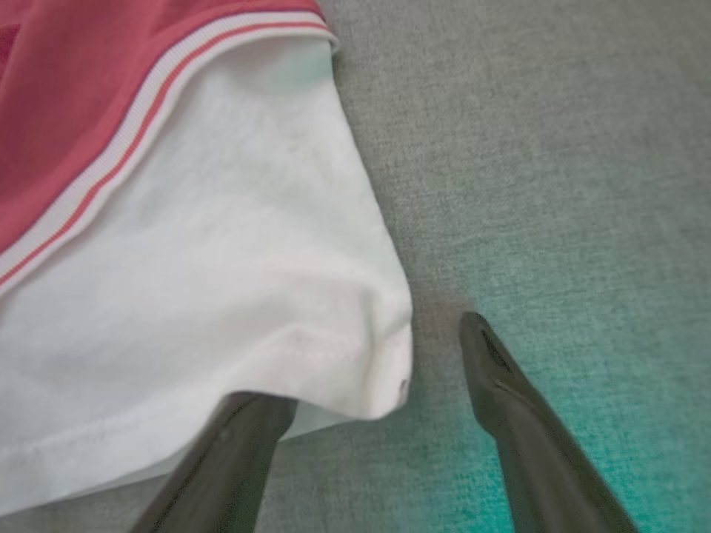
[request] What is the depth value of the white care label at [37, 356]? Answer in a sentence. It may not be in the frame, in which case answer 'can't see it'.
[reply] can't see it
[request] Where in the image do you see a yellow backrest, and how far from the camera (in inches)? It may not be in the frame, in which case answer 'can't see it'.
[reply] can't see it
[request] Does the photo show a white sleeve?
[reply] yes
